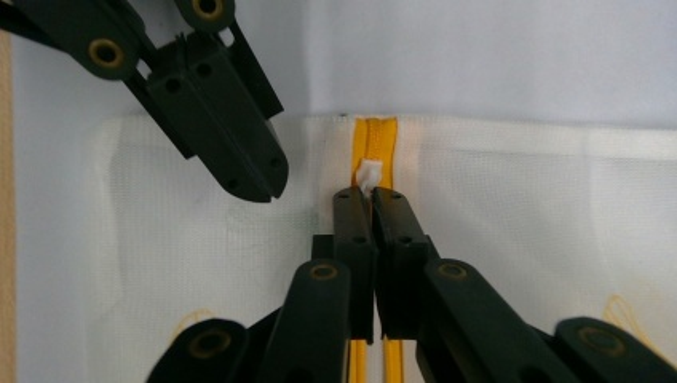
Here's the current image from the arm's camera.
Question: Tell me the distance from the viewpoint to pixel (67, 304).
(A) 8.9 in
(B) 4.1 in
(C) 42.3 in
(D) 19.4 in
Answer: B

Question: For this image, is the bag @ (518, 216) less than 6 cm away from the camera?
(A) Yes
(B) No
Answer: B

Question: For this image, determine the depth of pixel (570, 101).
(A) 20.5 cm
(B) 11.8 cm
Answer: B

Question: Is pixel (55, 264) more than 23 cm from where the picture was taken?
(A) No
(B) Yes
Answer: A

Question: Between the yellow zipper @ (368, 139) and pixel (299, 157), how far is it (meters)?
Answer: 0.022 m

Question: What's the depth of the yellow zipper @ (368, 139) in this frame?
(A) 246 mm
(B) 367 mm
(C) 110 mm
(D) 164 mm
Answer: C

